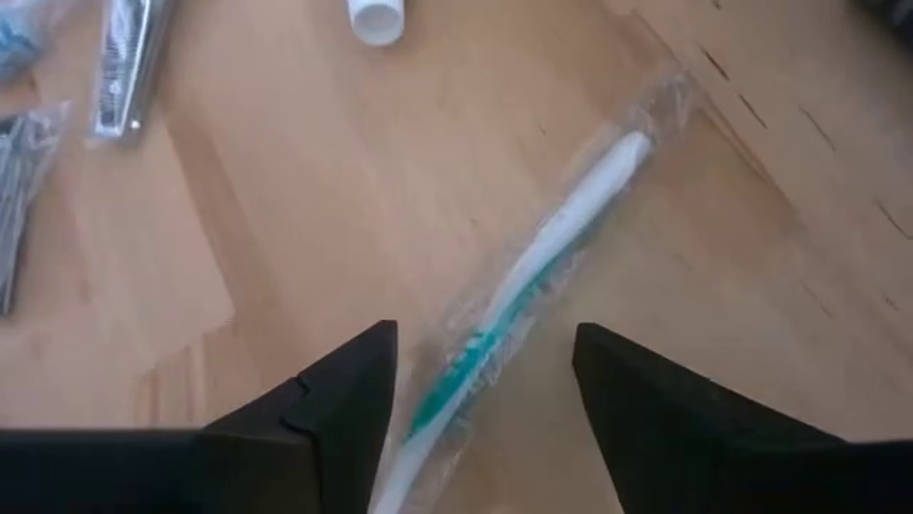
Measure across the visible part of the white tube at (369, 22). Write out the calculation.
Physical size ≈ 1.5 cm
Edges: (351, 22), (403, 22)
Size in pixels = 403 - 351 = 52 px
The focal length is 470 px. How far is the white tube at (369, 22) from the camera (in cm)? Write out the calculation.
Distance = focal length · physical size / size in pixels = 470 · 1.5 / 52 = 13.6 cm
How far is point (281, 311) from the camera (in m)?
0.133
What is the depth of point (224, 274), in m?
0.140
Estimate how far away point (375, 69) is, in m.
0.143
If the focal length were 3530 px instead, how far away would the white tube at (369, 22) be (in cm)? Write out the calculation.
Distance = focal length · physical size / size in pixels = 3530 · 1.5 / 52 = 101.8 cm
